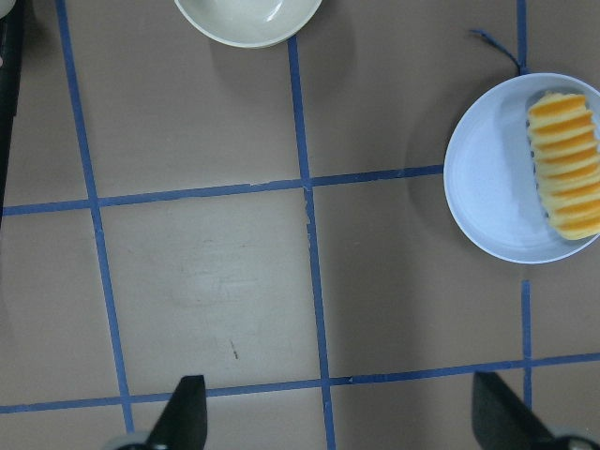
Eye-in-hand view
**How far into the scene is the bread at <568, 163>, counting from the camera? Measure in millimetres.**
~440 millimetres.

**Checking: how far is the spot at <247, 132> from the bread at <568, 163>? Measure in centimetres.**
~33.6 centimetres.

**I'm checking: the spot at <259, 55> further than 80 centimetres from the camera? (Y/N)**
N.

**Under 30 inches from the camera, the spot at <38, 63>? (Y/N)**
Y.

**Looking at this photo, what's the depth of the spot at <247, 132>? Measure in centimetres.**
~47.9 centimetres.

